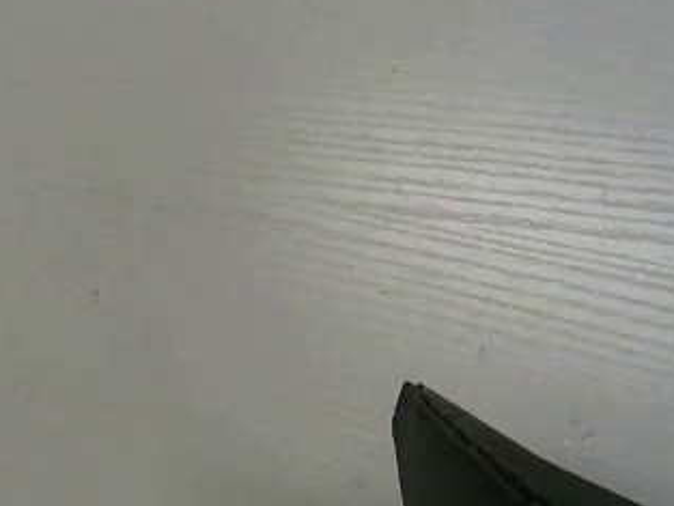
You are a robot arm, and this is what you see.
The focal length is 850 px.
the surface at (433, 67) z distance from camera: 12.0 inches
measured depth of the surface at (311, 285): 12.0 inches
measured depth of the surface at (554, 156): 11.4 inches
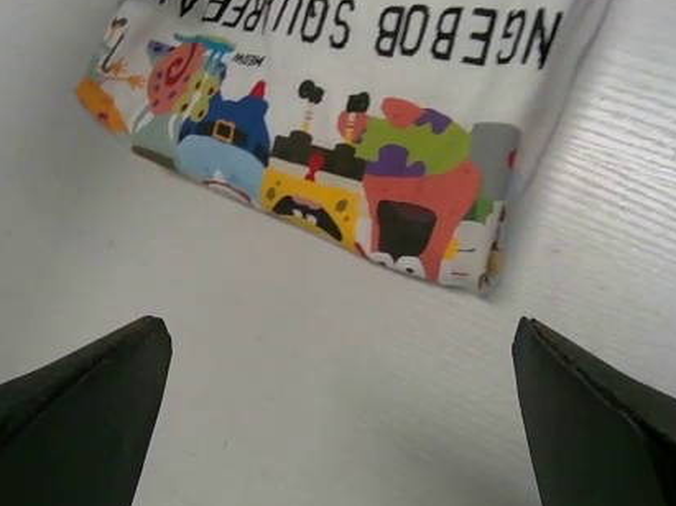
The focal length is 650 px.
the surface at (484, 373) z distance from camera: 11.2 inches
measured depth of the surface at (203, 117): 13.4 inches
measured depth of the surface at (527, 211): 11.1 inches
